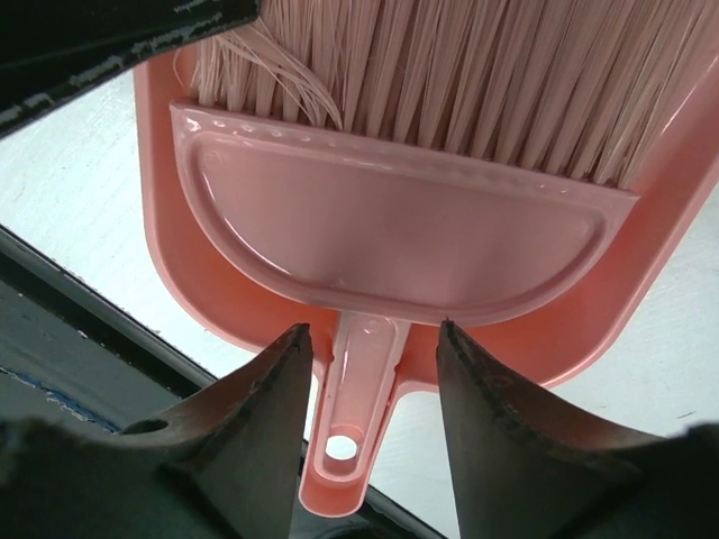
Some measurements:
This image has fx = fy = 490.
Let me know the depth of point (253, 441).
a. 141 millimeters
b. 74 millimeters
b
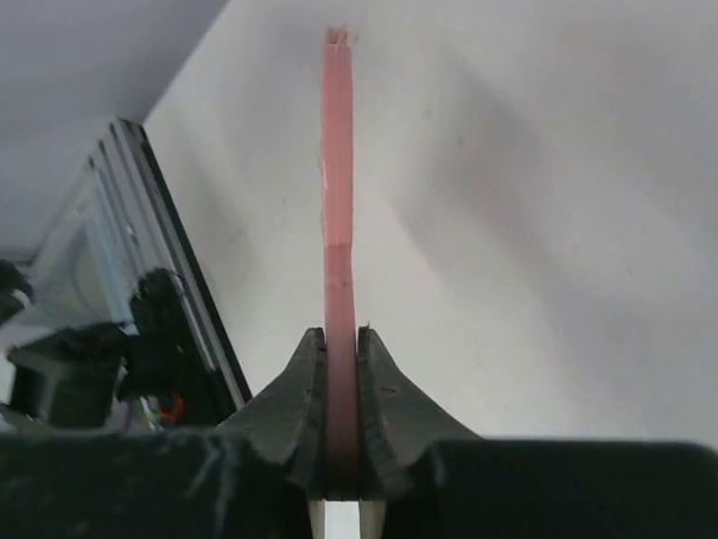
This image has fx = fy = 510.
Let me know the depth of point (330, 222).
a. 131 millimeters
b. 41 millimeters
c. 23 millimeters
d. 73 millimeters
a
